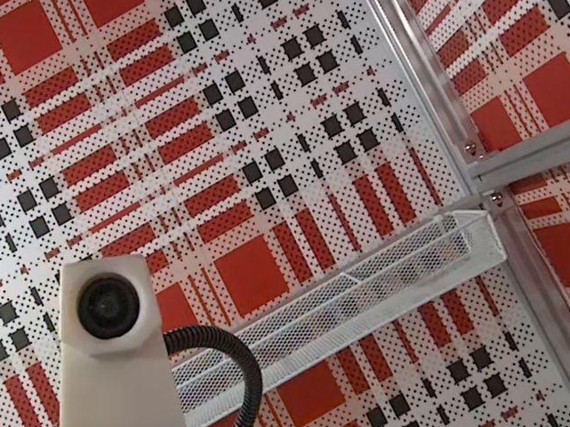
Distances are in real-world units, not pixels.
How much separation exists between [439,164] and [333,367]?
262 mm

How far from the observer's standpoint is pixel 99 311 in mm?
203

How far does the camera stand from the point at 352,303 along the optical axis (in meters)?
0.668

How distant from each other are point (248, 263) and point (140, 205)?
0.481 ft

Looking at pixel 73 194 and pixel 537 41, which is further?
pixel 73 194

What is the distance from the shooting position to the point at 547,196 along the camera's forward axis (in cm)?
68.4

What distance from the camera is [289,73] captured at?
756 mm

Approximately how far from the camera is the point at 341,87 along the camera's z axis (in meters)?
0.763

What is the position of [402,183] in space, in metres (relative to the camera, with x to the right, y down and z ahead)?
(0.135, -0.031, 0.760)

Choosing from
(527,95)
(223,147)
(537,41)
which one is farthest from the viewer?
(223,147)

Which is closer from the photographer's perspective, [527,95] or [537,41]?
[537,41]

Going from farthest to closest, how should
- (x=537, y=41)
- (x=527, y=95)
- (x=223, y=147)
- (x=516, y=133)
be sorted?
1. (x=223, y=147)
2. (x=516, y=133)
3. (x=527, y=95)
4. (x=537, y=41)

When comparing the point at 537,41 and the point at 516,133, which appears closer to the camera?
the point at 537,41

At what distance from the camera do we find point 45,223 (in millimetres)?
696

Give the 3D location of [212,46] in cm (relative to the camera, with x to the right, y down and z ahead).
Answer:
(-9.4, -19.1, 74.7)

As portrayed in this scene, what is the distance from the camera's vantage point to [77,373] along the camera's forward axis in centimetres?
19.6

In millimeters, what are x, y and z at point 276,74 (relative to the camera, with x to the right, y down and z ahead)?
(-17, -158, 754)

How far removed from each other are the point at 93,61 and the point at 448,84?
0.423 metres

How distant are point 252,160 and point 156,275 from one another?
176mm

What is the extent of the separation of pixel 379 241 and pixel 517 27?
0.259 metres

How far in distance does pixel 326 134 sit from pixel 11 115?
0.389 metres

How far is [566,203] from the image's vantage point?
2.167ft

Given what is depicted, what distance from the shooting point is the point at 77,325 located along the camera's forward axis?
0.655 ft
